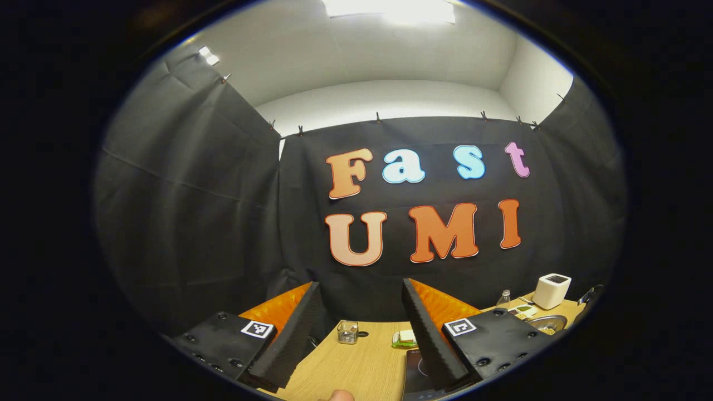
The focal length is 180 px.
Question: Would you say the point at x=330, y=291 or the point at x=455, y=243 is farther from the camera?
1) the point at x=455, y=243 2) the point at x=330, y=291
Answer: 2

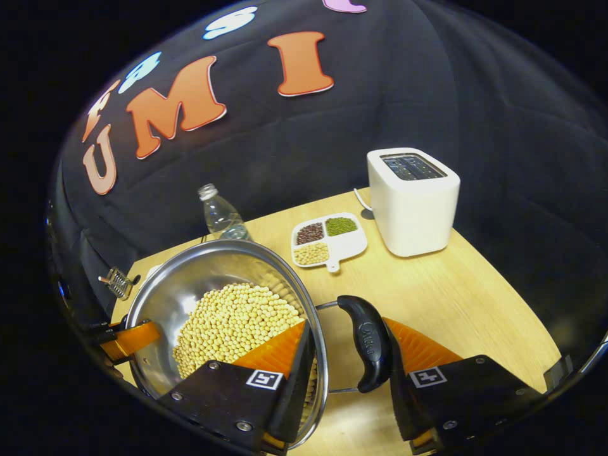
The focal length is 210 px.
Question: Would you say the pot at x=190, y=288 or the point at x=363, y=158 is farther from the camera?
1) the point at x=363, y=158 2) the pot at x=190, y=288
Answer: 1

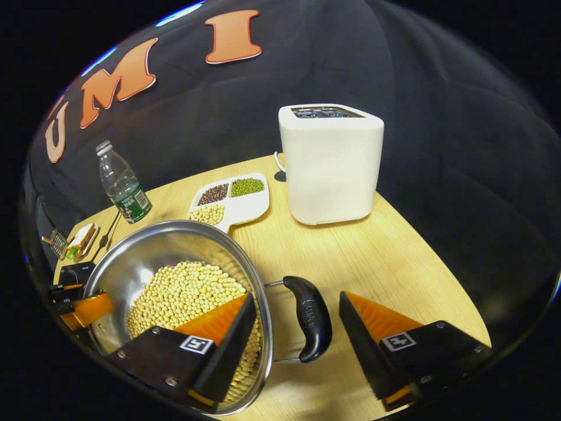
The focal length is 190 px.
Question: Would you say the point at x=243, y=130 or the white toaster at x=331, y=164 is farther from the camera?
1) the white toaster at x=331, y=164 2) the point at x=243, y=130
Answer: 2

